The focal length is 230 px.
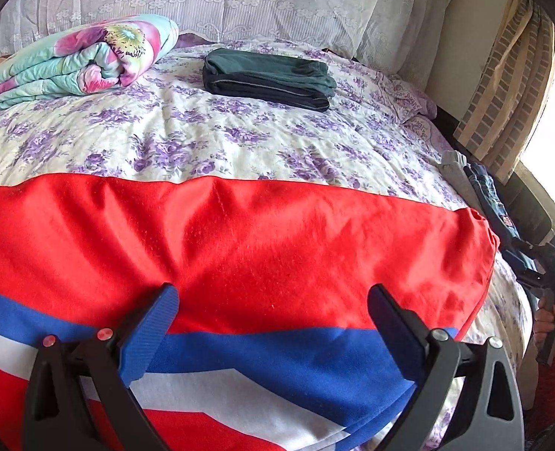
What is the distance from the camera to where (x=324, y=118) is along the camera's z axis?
0.376 meters

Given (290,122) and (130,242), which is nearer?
(130,242)

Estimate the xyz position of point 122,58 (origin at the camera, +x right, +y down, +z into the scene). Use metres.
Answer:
(-0.223, -0.242, 0.210)

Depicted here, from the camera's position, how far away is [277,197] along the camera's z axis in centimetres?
14.8

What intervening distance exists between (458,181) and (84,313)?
629mm

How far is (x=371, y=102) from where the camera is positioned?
2.056ft

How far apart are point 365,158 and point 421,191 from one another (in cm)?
11.9

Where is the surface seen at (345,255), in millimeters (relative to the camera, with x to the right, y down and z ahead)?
(46, 20, 151)

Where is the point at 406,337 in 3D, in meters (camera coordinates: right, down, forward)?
(0.050, 0.043, 0.071)

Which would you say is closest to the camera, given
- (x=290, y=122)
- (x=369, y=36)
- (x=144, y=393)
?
(x=144, y=393)

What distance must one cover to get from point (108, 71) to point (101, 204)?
306mm

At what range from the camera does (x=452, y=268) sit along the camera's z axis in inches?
6.92

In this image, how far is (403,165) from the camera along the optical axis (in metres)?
0.371

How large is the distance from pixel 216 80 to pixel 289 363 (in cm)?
39.9

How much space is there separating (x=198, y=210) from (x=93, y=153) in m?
0.116

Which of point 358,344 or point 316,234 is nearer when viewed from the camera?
point 358,344

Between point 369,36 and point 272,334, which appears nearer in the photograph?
point 272,334

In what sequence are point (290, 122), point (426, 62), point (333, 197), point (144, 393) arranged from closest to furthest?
point (144, 393)
point (333, 197)
point (290, 122)
point (426, 62)

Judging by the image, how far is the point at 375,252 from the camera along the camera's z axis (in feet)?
0.528

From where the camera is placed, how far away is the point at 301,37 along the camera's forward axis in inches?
21.30

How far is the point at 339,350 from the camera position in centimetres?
10.4

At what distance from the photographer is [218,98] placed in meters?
0.309

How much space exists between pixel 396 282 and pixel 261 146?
191mm
